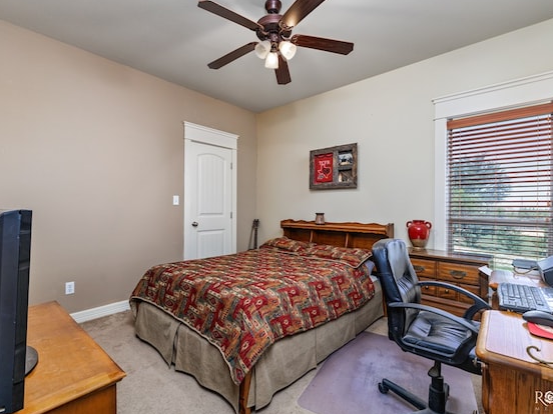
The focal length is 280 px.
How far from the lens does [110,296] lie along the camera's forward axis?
121 inches

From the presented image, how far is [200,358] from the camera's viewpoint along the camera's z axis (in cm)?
184

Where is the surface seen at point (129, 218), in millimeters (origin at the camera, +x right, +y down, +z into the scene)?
(-1696, 134, 3213)

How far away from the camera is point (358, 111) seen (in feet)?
11.8

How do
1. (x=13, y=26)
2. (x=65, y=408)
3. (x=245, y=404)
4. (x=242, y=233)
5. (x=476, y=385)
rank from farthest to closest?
(x=242, y=233)
(x=13, y=26)
(x=476, y=385)
(x=245, y=404)
(x=65, y=408)

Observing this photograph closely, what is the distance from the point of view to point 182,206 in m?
3.72

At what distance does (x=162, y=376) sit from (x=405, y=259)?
188cm

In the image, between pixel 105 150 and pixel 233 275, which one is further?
pixel 105 150

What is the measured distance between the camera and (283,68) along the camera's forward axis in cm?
237

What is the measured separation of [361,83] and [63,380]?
12.5ft

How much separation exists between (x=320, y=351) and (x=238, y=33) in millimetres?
2785

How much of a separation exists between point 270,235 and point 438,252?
2392 mm

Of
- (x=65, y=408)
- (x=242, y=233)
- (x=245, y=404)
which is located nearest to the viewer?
(x=65, y=408)

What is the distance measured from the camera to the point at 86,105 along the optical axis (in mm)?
2879

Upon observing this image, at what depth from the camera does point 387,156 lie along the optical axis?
3363 mm

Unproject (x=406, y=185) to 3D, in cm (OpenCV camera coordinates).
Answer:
(146, -24, 323)

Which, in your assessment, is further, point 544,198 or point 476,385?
point 544,198

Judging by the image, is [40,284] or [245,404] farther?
[40,284]

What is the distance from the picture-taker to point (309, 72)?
10.9 feet

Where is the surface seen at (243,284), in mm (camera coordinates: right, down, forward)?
(-233, 551, 1997)

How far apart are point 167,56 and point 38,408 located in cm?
314

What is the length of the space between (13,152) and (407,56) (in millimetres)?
3905

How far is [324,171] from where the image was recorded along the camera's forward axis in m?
3.85
